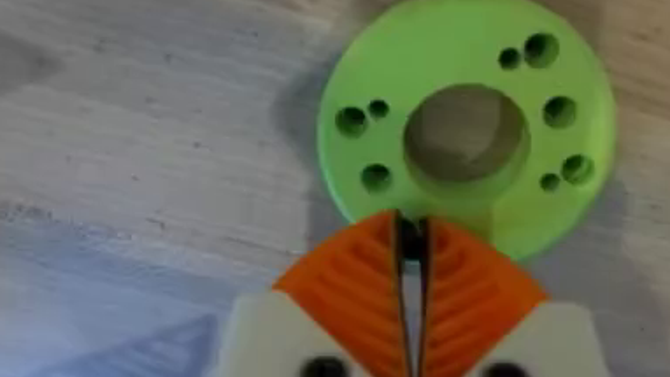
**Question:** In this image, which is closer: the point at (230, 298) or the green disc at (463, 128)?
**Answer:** the green disc at (463, 128)

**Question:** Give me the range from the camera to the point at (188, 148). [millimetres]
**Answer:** about 220 mm

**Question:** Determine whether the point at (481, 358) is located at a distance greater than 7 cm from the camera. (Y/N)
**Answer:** Y

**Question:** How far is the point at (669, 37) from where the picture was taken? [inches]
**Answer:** about 7.4 in

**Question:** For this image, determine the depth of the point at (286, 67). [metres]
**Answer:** about 0.206 m

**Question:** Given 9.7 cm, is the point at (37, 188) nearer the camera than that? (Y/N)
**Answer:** N

